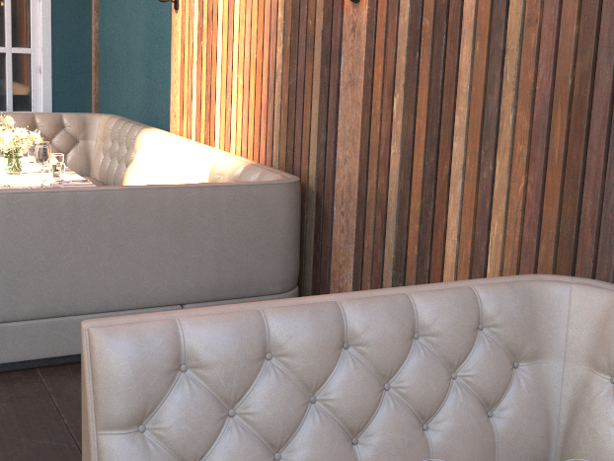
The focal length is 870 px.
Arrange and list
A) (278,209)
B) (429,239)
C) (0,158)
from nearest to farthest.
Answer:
(429,239), (278,209), (0,158)

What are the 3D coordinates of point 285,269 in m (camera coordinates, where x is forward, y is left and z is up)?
(4.69, 0.11, -0.21)

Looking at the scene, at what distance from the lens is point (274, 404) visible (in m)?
2.31

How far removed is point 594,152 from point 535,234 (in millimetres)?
424

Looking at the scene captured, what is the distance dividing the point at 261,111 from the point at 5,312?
6.79ft

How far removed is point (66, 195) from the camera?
4.08 metres

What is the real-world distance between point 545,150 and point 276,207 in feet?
5.76

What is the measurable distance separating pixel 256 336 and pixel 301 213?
8.78 ft

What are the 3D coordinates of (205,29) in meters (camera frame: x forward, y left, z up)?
(6.16, 0.71, 1.42)

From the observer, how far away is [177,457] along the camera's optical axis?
2214mm

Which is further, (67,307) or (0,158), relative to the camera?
(0,158)

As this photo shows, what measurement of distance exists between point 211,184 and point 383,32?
3.74 feet

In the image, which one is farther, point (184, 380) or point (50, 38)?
point (50, 38)

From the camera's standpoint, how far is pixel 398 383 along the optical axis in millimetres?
2524

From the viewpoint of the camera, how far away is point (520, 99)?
327cm

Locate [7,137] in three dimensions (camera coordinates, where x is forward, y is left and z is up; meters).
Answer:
(5.45, 1.85, 0.58)

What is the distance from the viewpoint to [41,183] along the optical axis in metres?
5.14

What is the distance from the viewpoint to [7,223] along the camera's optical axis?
13.1 ft

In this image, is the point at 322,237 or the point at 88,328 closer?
the point at 88,328

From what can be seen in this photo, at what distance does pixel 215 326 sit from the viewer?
7.51ft

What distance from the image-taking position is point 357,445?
2.46 metres

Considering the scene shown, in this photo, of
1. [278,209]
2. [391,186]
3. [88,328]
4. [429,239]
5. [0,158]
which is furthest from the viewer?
[0,158]

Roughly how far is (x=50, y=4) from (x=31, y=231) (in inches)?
217
